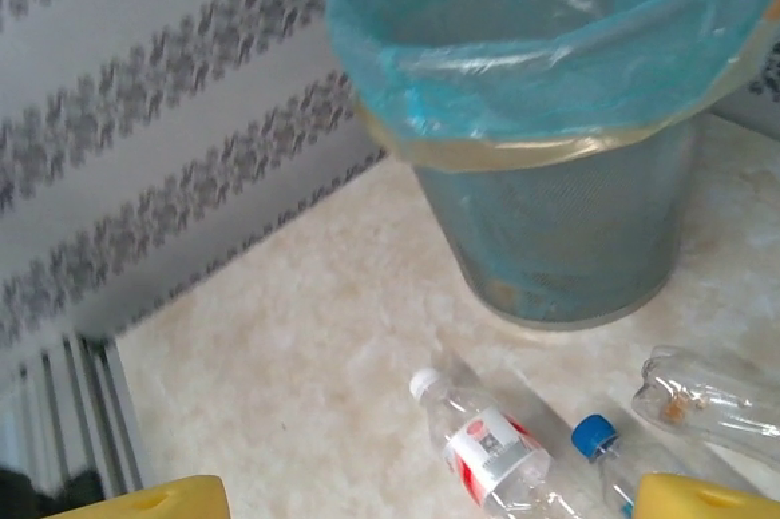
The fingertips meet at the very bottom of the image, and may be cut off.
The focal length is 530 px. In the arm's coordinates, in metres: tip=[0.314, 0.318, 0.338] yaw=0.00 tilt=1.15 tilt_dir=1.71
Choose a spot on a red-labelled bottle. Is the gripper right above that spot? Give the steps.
Red-labelled bottle: at (749, 415)
Going straight down, the gripper lands: below the image
Offset right in the image ≈ 0.142 m
Offset up in the image ≈ 0.129 m
Image right, in the arm's axes = (cos(yaw), sin(yaw)) = (cos(0.00), sin(0.00)) = (1.000, 0.000)
Image up, in the arm's axes = (-sin(yaw), cos(yaw)) = (0.000, 1.000)
Move = offset right * image right + offset up * image up = 0.142 * (1.000, 0.000) + 0.129 * (0.000, 1.000) = (0.142, 0.129) m
New position = tip + move = (0.314, 0.318) + (0.142, 0.129) = (0.456, 0.447) m
Length of the move = sqrt(0.142^2 + 0.129^2) = 0.192 m
Lined up (within 0.02 m)? 0.192 >= 0.02, so no
